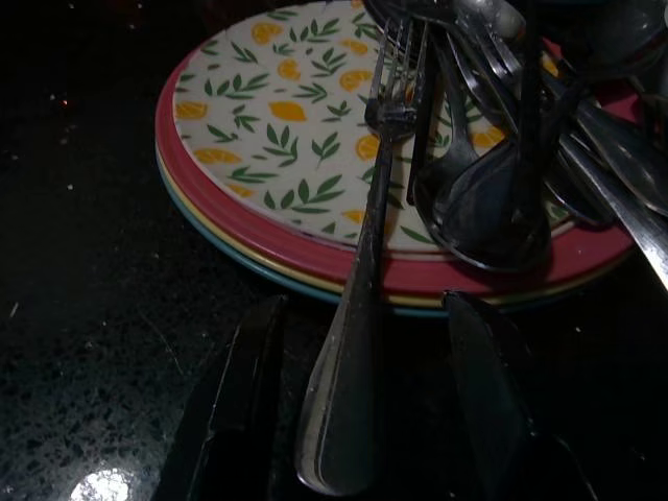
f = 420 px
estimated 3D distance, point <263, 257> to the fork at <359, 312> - 45 mm.
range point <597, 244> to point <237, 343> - 126 mm.
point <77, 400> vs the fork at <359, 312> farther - Point <77, 400>.
